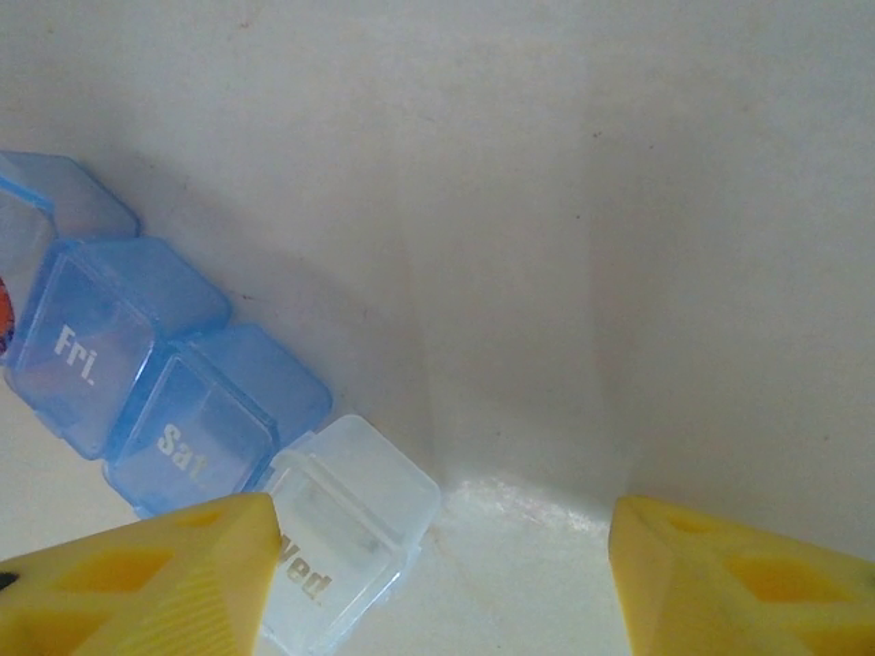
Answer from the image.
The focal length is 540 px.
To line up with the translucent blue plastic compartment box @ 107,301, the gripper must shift left.
